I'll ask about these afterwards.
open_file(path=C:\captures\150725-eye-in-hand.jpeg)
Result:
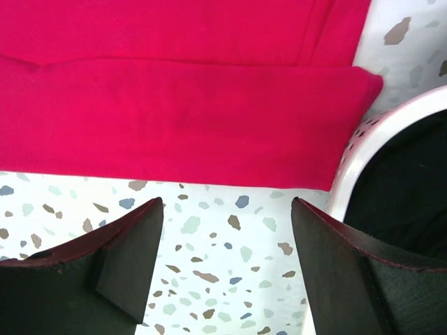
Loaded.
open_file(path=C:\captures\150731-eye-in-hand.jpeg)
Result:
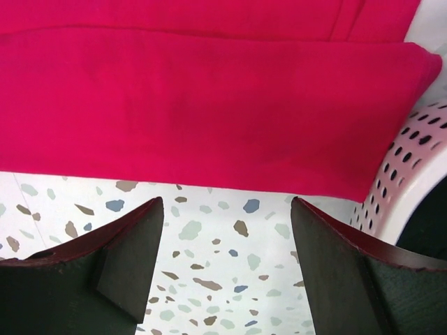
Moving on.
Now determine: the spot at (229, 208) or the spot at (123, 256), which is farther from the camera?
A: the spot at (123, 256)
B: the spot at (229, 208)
B: the spot at (229, 208)
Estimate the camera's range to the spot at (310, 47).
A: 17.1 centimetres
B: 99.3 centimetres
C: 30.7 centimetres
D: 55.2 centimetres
A: 17.1 centimetres
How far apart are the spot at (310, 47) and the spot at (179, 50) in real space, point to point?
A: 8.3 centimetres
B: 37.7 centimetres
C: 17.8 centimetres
A: 8.3 centimetres
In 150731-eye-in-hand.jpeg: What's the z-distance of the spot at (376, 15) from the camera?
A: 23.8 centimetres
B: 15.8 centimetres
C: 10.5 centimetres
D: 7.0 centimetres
B: 15.8 centimetres
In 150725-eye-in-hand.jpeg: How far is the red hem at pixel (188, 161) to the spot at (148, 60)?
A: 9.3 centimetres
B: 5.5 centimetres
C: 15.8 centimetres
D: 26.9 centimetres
A: 9.3 centimetres
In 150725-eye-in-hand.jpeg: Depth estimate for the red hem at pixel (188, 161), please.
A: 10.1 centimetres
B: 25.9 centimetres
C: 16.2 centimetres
B: 25.9 centimetres
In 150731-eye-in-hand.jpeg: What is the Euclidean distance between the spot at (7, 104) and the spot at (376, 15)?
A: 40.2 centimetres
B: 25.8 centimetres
B: 25.8 centimetres
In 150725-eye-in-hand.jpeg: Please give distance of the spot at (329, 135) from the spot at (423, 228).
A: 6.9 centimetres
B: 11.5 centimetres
B: 11.5 centimetres
